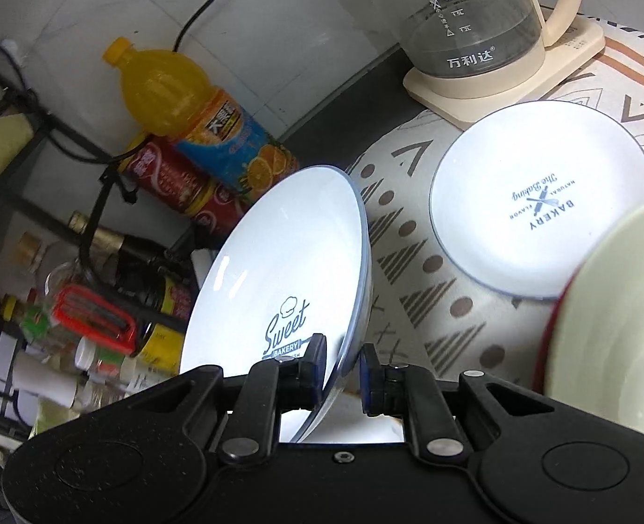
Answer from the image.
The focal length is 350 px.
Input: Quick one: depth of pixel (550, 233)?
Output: 8.3 in
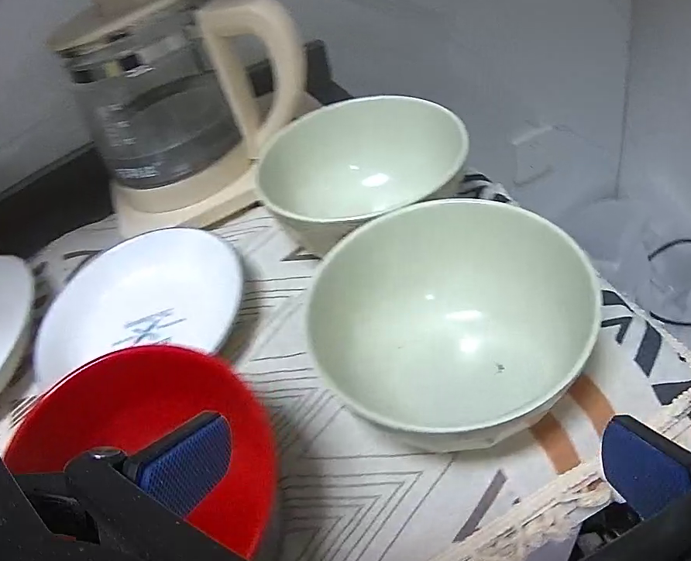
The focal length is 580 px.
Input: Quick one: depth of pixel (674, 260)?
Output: 36.3 in
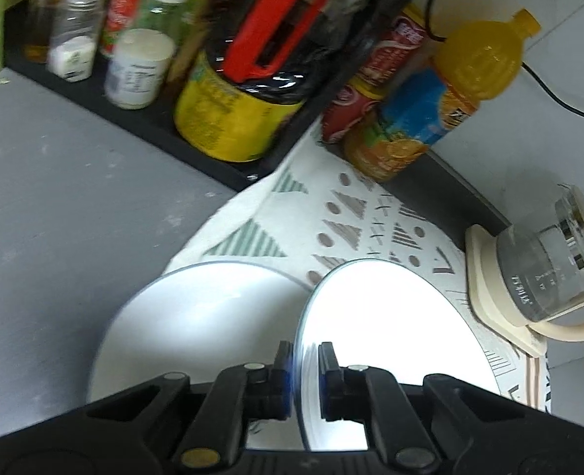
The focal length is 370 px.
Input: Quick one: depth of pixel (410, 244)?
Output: 17.0 in
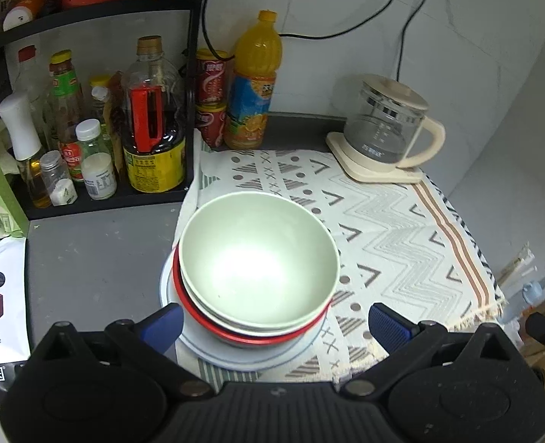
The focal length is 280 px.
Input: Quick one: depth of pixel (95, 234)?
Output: 14.8 in
